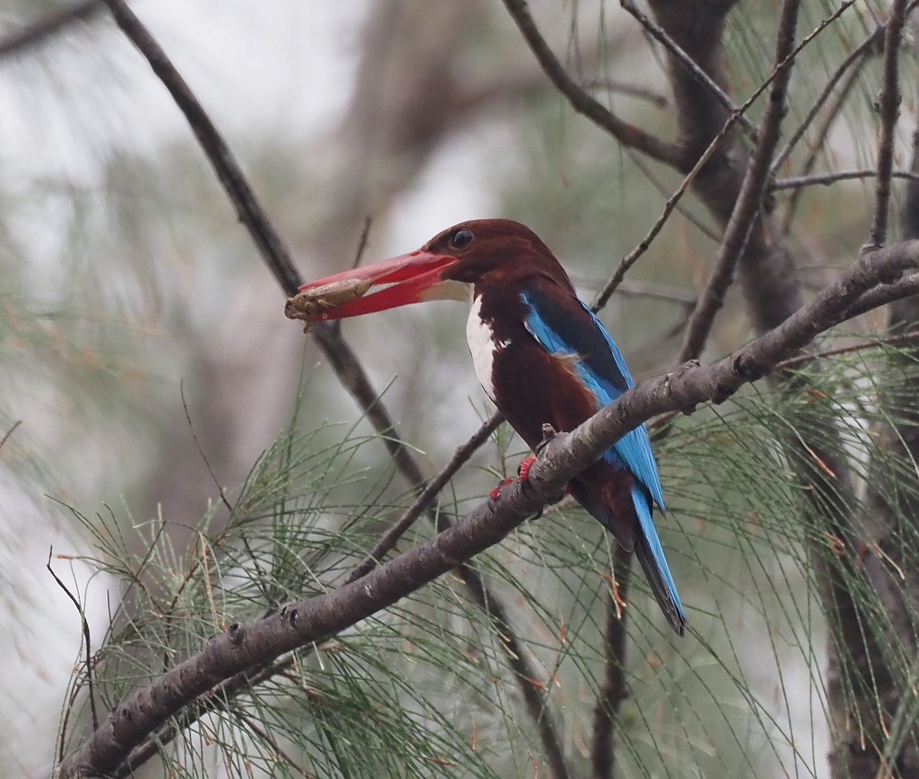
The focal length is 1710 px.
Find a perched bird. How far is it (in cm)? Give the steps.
Location: (525, 362)
Edges: (423, 248), (684, 626)
Span in pixels = sqrt((684 - 423)^2 + (626 - 248)^2) = 459 px
True span ≈ 20.2 cm
Depth = focal length * true span / span in pixels = 1710 * 20.2 / 459 = 75.3 cm
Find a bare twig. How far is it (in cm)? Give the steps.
Location: (86, 639)
Edges: (52, 547), (98, 724)
Span in pixels = sqrt((98 - 52)^2 + (724 - 547)^2) = 183 px
True span ≈ 6.3 cm
Depth = focal length * true span / span in pixels = 1710 * 6.3 / 183 = 58.9 cm
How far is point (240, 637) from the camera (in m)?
0.591
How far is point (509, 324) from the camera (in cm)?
74.9
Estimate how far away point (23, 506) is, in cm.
78.0
